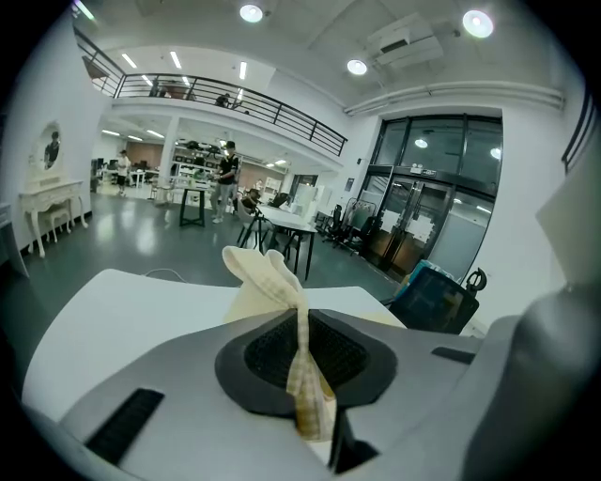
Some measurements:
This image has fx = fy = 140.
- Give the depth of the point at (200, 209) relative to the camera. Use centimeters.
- Roughly 245 centimeters from the viewpoint.
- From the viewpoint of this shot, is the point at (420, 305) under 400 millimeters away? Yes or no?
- no
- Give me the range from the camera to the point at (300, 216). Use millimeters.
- Roughly 5963 millimeters from the viewpoint.
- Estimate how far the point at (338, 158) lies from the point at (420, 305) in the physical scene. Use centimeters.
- 519 centimeters or so.
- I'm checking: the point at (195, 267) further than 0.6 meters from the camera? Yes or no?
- yes
